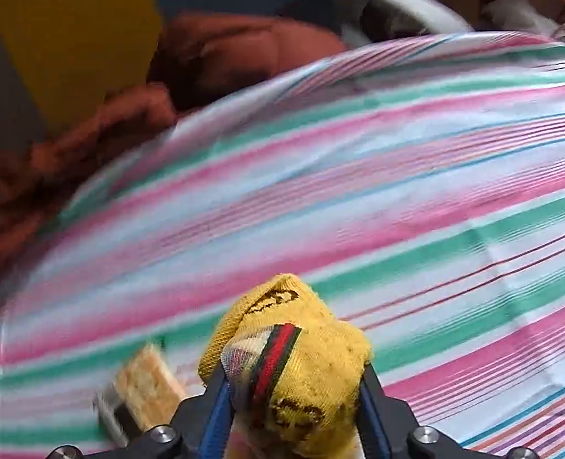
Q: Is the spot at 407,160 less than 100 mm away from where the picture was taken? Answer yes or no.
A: no
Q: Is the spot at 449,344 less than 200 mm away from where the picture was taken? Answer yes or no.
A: yes
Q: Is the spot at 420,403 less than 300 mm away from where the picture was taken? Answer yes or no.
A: yes
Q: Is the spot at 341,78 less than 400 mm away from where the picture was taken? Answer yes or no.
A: yes
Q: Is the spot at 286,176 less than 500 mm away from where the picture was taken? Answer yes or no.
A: yes
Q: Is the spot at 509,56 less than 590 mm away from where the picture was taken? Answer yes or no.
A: yes
